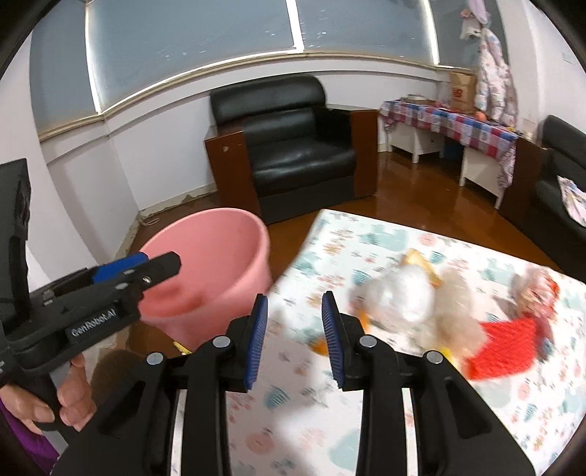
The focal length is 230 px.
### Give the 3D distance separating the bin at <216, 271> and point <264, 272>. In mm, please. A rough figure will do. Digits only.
192

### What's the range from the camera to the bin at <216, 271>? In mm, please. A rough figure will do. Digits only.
423

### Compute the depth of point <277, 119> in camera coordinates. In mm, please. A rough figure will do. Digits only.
1325

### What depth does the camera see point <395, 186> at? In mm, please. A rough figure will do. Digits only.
1433

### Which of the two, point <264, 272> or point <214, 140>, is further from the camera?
point <214, 140>

